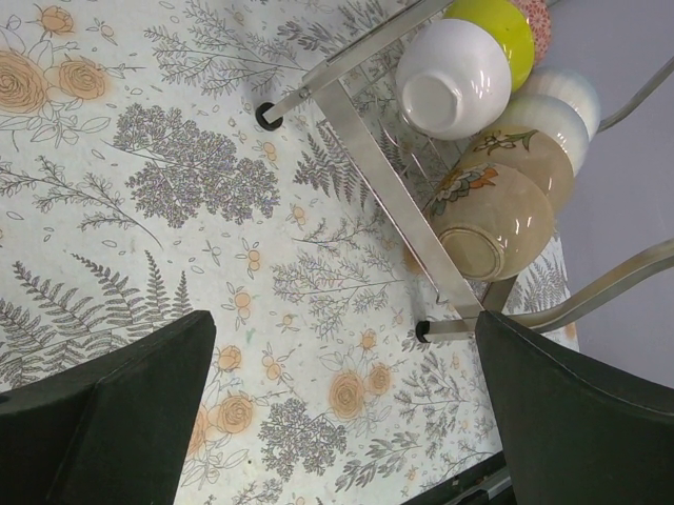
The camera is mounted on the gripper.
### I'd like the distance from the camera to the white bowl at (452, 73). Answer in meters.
It's about 0.383 m away.

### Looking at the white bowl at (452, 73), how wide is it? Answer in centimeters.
It measures about 10.1 cm.

